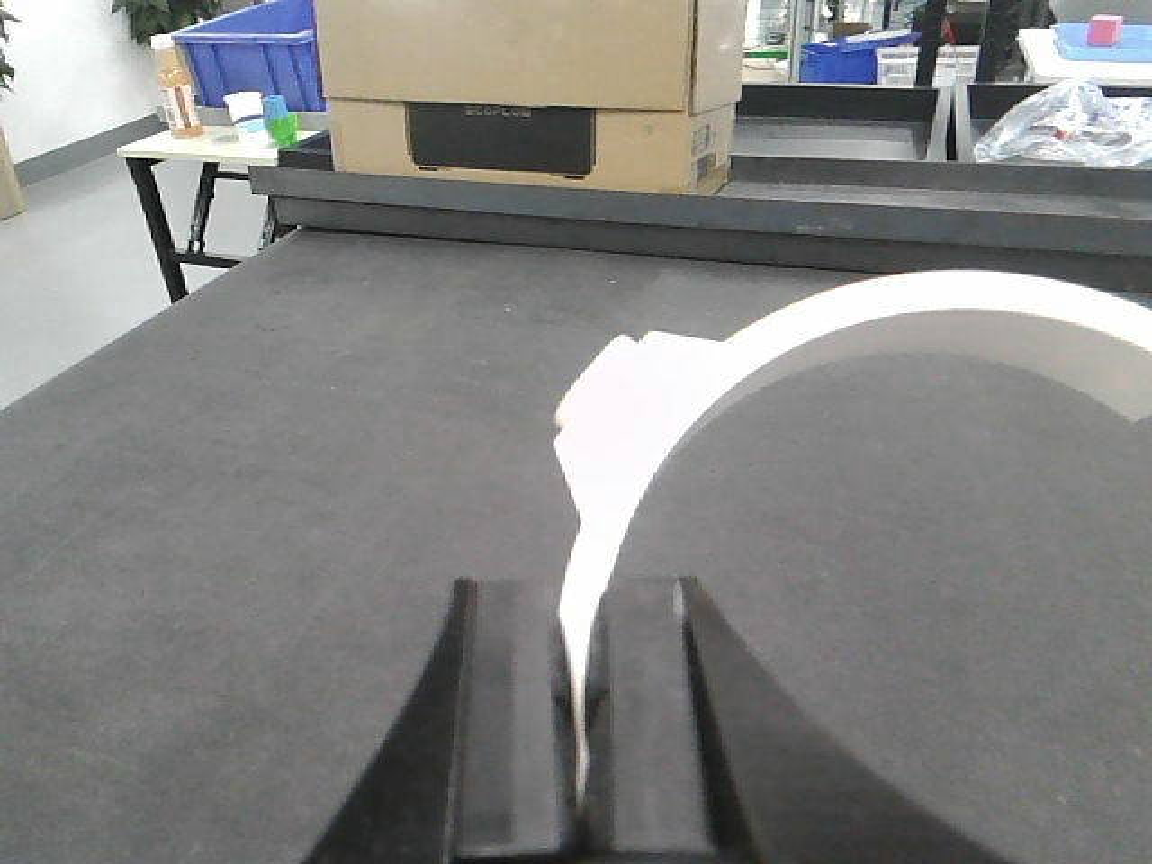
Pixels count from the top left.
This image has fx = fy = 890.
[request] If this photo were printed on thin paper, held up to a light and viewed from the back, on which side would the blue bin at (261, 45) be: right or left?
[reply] Right
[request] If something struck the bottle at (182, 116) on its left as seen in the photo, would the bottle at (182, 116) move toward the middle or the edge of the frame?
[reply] The middle
